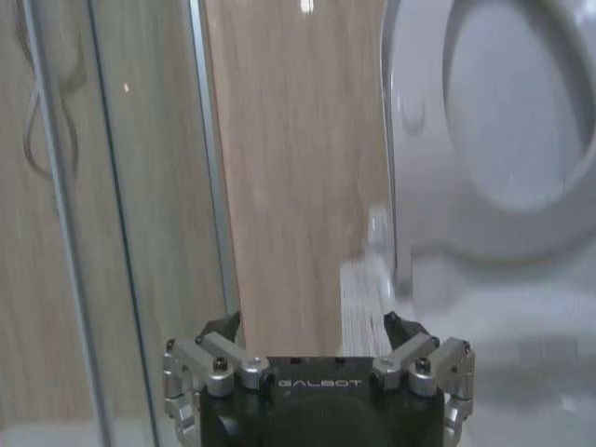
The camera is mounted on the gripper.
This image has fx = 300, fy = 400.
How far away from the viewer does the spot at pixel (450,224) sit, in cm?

approximately 48.0 cm

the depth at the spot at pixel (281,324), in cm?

approximately 88.1 cm

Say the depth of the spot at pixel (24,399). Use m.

approximately 1.046 m

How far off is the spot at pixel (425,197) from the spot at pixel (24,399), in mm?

approximately 1356 mm

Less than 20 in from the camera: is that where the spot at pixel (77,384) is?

no

